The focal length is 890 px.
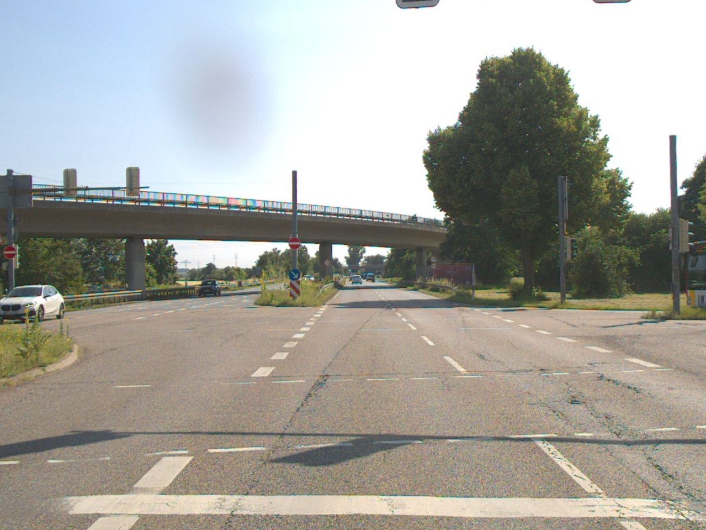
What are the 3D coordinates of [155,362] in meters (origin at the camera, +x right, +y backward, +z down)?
(-3.47, -15.82, 1.64)

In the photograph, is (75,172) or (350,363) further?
(75,172)

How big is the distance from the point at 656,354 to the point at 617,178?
38760 millimetres

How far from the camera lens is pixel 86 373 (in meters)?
14.1

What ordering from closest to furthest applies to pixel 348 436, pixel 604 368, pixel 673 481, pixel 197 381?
pixel 673 481
pixel 348 436
pixel 197 381
pixel 604 368

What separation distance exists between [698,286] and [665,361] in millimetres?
21647

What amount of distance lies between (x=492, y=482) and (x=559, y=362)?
31.6 feet

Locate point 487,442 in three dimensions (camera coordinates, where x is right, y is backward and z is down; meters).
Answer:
(1.25, -8.23, 1.58)

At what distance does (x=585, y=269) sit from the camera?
6534 centimetres

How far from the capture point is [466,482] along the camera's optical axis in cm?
668

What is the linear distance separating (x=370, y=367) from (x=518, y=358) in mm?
3285

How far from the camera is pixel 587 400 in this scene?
1122cm

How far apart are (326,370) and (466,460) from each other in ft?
24.0

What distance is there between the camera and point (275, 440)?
8.34 metres

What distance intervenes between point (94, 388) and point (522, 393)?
5756 mm

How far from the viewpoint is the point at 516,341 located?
68.9ft

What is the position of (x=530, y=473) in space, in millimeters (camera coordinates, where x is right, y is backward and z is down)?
(1399, -6951, 1564)

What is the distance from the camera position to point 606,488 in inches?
253

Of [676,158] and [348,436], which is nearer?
[348,436]

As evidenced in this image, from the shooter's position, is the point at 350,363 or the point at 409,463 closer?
the point at 409,463

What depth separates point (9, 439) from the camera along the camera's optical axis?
8.54 metres

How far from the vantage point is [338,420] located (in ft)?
31.2

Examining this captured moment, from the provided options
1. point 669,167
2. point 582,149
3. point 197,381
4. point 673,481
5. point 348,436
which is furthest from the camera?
point 582,149
